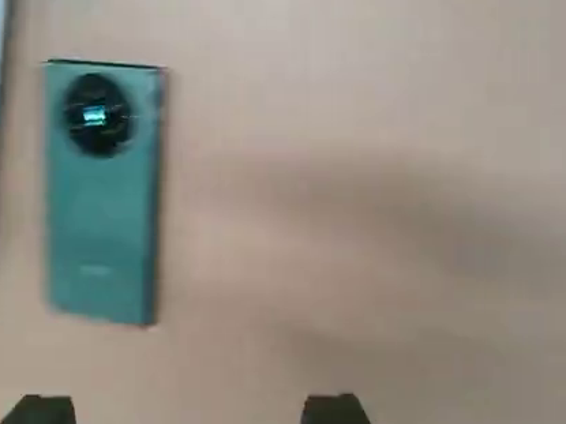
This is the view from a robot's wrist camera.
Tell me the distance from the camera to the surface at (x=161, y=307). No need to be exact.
327 millimeters
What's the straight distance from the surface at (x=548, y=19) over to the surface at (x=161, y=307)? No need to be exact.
260 millimeters
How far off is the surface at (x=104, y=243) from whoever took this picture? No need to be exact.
311 millimeters
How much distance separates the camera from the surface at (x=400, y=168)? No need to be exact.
293 millimeters
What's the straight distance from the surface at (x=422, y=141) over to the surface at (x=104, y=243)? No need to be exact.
190 millimeters
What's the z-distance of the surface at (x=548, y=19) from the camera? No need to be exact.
270 millimeters
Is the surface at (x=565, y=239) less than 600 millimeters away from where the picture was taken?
yes
